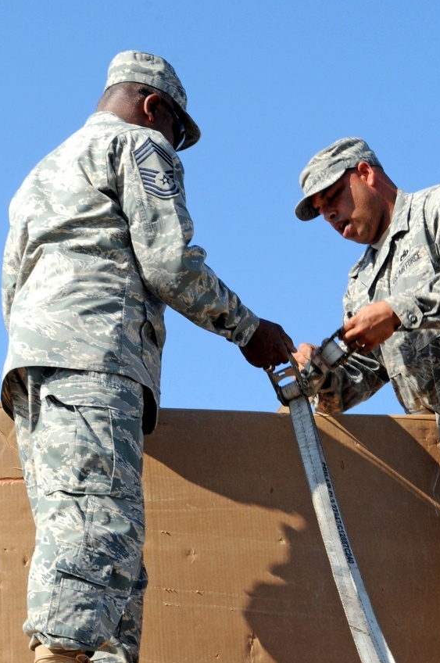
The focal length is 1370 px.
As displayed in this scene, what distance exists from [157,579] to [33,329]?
0.87 meters

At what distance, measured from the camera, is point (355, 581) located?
3.49 meters

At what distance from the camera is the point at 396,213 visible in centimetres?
444

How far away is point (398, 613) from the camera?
4.09 m

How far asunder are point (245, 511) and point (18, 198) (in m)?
1.14

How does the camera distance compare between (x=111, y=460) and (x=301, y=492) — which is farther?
(x=301, y=492)

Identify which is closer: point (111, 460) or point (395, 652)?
point (111, 460)

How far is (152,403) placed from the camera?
3.73m

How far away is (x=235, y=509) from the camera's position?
410 cm

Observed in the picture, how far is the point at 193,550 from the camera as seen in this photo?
4.03 m

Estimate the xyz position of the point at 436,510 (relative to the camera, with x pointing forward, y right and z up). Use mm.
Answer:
(4265, 683, -565)

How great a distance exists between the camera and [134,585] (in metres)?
3.44

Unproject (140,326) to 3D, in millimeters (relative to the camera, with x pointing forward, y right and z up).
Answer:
(3678, -213, 13)

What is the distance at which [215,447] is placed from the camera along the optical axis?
418 cm

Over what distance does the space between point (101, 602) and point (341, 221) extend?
1851 millimetres

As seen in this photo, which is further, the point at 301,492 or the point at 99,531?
the point at 301,492

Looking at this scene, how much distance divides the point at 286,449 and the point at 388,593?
0.54 m

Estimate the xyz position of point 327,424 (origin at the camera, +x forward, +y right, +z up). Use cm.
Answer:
(434, 34, -30)

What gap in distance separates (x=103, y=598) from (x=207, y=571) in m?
0.79

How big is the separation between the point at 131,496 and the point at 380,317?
913mm

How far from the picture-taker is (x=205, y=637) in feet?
12.9
